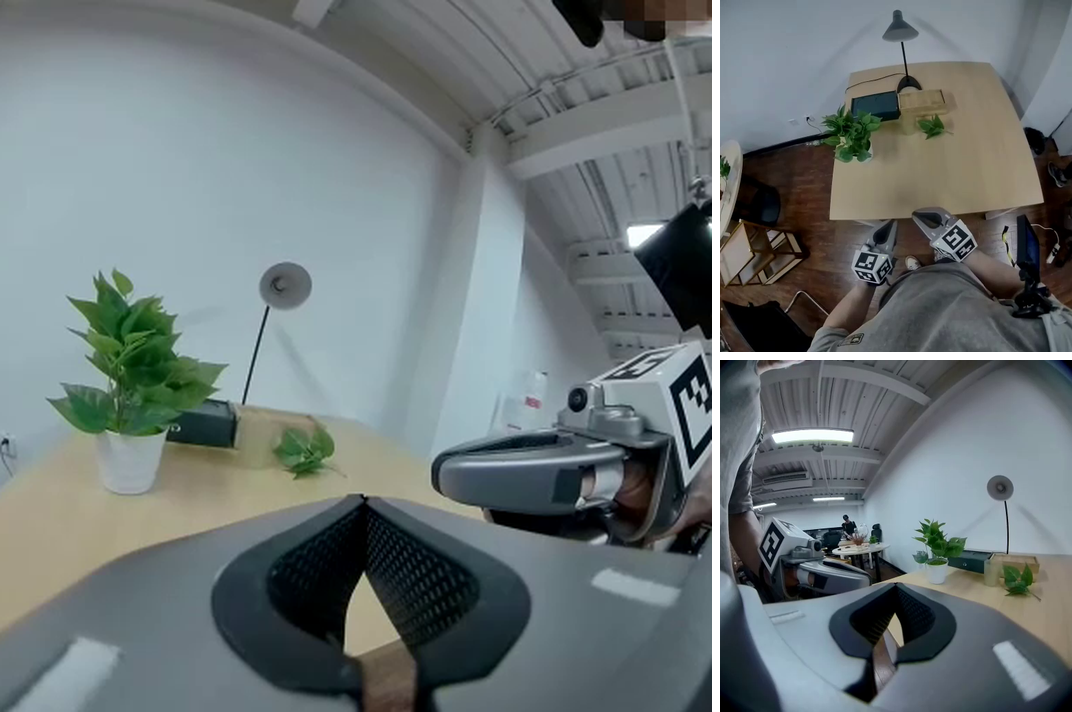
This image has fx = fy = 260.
At what distance from the camera does point (295,241) appear, in centimetres? Roughly is fine. -> 112cm
Is point (558,307) at a shallower depth than the potted plant at (129,384)? -> Nope
Distance, point (558,307) to the potted plant at (129,384), in centimetres? Roughly is fine. -> 365cm
What's the camera's distance to point (306,453), in centimetres? Roughly is fine. -> 54cm
How much further from the lens than point (224,262) is point (371,203), in centimetres? Roughly is fine. -> 32cm
